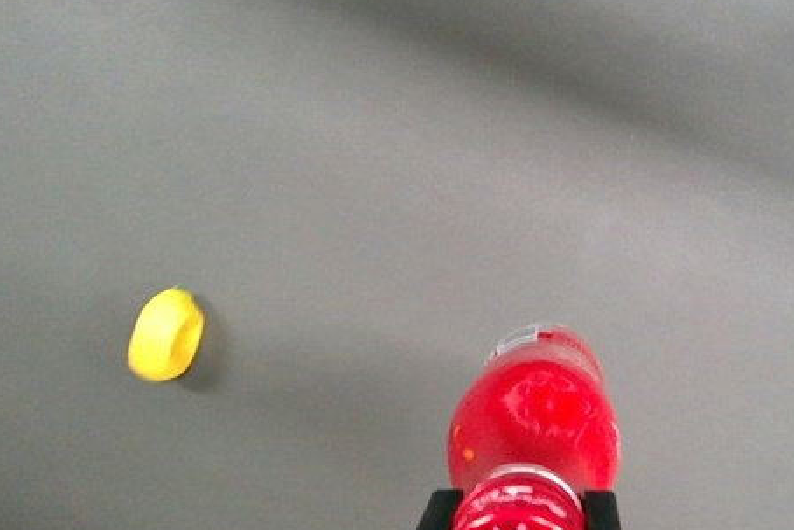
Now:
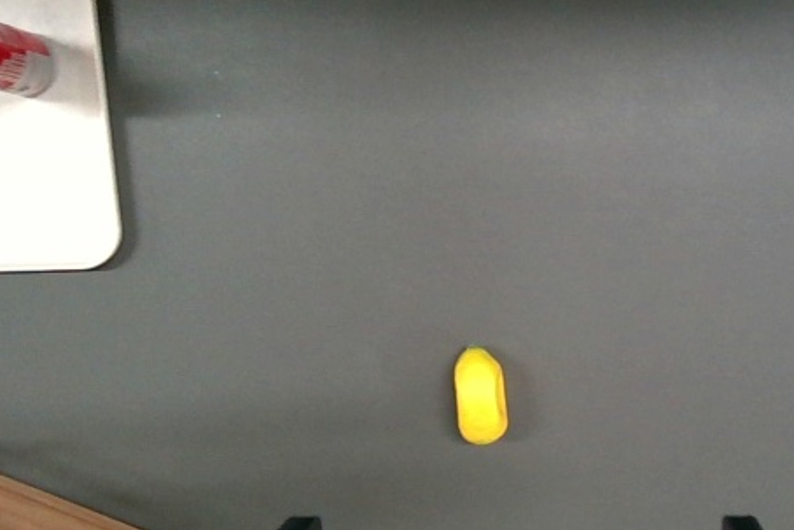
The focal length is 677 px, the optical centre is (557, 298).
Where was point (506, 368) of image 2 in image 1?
[209, 320]
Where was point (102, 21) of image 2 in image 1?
out of view
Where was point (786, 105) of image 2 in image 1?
[550, 185]
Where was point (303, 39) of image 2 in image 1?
out of view
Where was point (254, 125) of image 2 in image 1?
[56, 12]
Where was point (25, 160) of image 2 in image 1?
out of view
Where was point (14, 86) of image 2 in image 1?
out of view
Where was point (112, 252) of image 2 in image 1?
out of view
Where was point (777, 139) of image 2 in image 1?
[532, 211]
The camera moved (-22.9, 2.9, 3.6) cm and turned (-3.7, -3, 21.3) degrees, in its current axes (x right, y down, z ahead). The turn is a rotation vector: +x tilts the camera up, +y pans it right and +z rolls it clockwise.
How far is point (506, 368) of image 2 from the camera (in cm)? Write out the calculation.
In image 1: (209, 320)
Lens distortion: small
With the camera's turn undone = (209, 320) rotated by (3.7, 3, -21.3) degrees = (276, 392)
Shift in x = 276 - 506 = -230 px
Pixels from centre = 276 - 557 = -281 px
Depth = (focal length * move right - pixels from centre * move ahead) / shift = (677 * (-22.9) - (-281) * 3.6) / (-230) = (-15503.3 - (-1011.6)) / (-230) = -14491.7 / (-230) = 63.0 cm
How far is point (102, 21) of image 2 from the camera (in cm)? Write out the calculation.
In image 1: out of view, so can't triangulate
Depth ~ 55.6 cm
